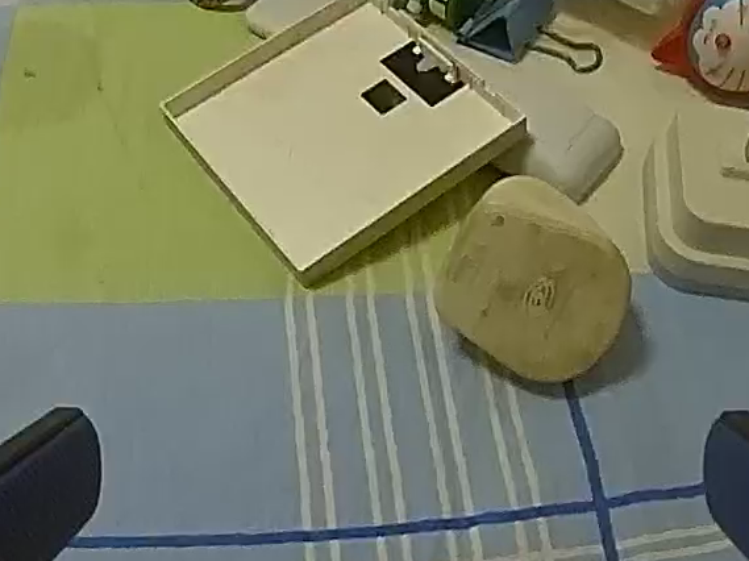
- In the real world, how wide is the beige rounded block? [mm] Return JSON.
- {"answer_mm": 51}
